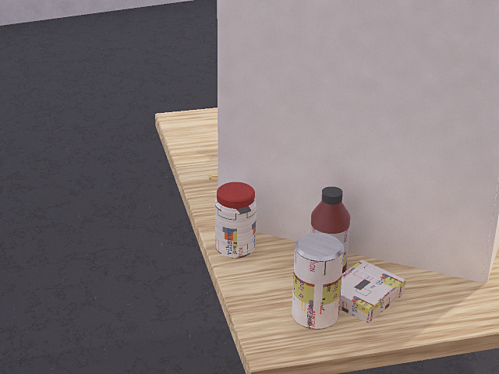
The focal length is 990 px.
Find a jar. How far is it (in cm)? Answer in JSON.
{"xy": [235, 220], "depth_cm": 146.7}
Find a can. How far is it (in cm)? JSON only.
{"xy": [317, 280], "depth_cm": 131.7}
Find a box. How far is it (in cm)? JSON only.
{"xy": [369, 291], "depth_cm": 139.8}
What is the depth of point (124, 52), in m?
3.97
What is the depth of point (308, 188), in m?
1.50
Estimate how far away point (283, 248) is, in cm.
153.4
